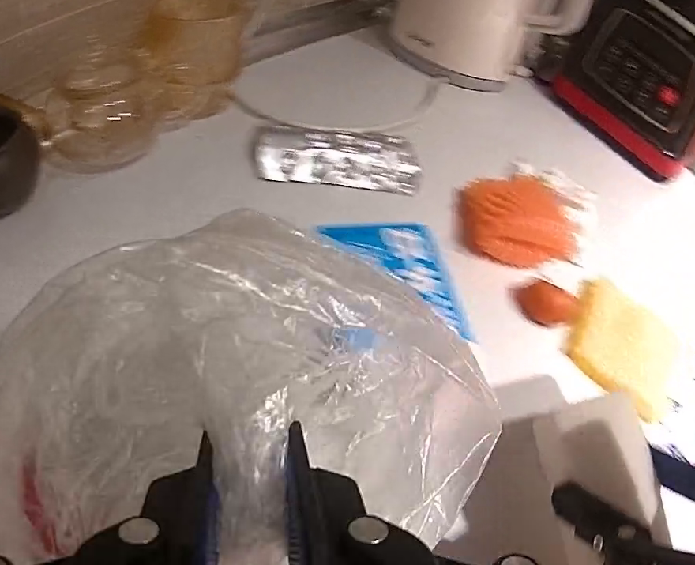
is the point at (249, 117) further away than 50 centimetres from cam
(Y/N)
N
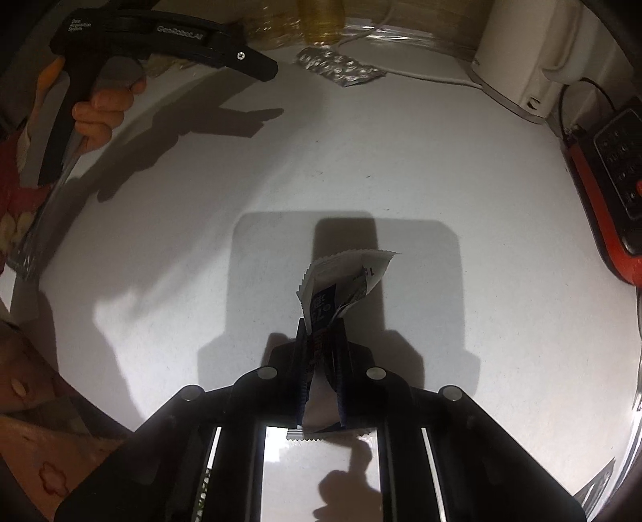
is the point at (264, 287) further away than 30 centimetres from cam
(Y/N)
N
